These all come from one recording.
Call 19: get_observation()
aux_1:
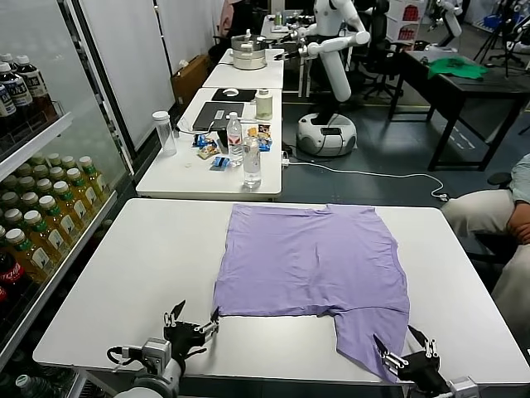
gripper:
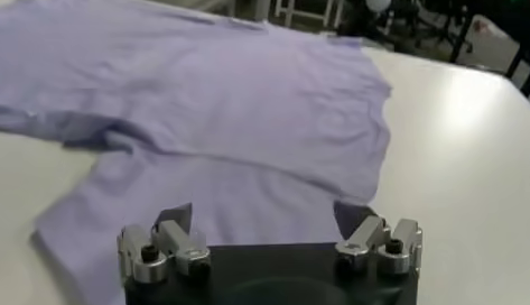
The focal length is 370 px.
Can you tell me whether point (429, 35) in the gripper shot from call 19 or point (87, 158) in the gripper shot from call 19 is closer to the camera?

point (87, 158) in the gripper shot from call 19

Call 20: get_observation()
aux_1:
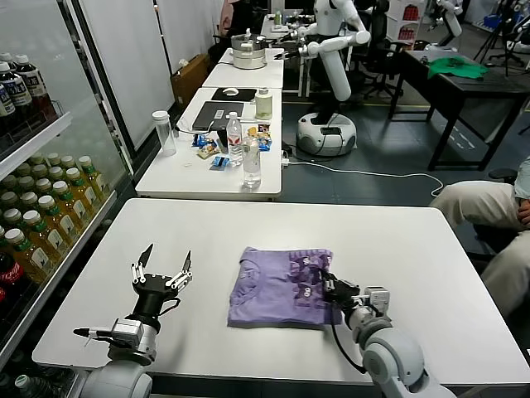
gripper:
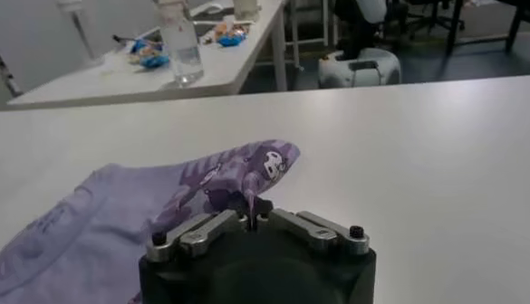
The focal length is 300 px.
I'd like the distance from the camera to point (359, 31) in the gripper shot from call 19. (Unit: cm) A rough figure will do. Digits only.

236

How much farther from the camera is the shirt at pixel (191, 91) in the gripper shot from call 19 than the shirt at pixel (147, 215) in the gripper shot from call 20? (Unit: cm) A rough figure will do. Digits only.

10

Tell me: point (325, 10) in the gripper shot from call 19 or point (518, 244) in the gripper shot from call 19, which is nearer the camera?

point (518, 244) in the gripper shot from call 19

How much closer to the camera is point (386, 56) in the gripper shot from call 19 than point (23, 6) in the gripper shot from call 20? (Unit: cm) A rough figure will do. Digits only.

92

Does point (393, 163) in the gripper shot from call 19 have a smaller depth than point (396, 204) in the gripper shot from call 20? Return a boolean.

False

